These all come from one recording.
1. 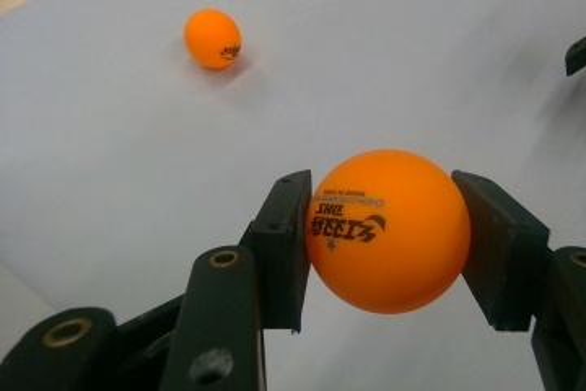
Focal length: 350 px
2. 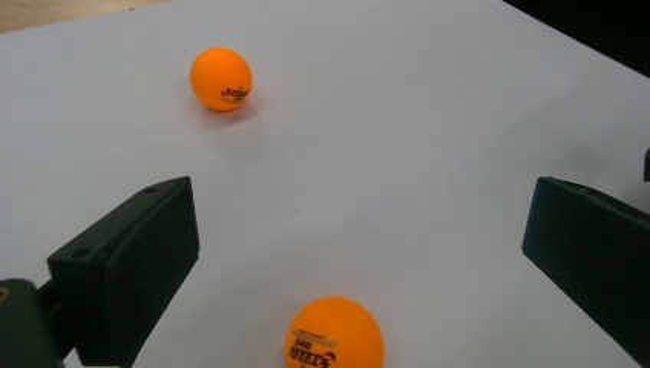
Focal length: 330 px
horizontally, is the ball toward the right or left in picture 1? Right.
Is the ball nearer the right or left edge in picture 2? Left.
